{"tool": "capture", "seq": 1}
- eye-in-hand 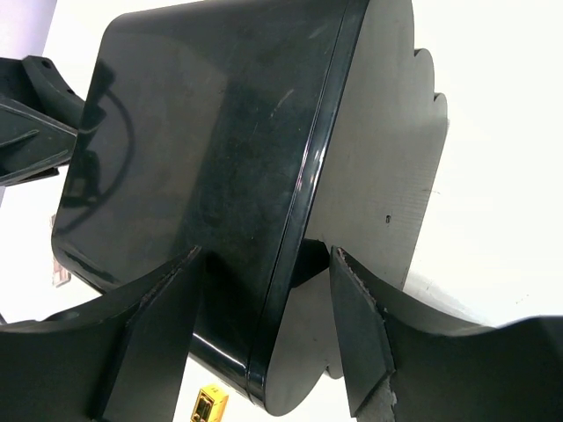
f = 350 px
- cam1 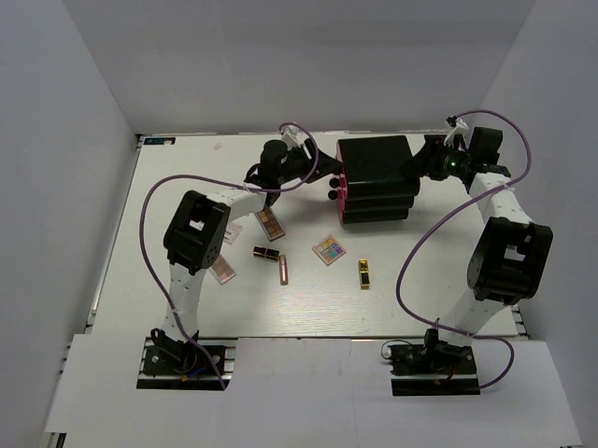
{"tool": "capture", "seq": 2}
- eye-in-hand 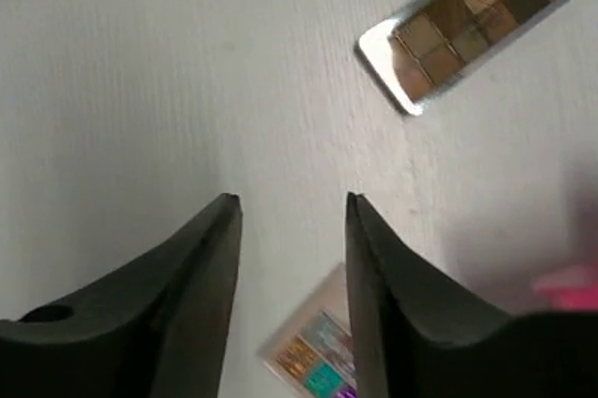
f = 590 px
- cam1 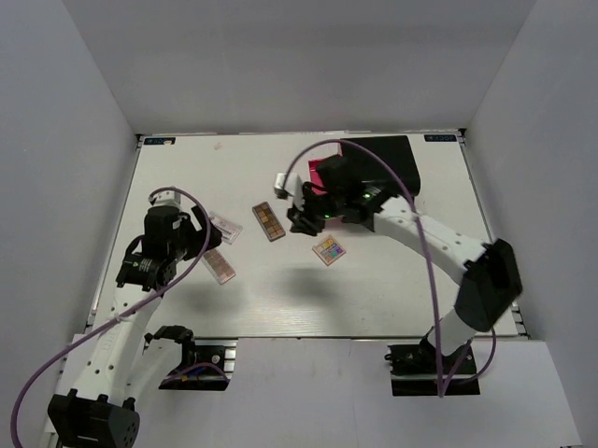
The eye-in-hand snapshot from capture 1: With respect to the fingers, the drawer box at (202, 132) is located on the left.
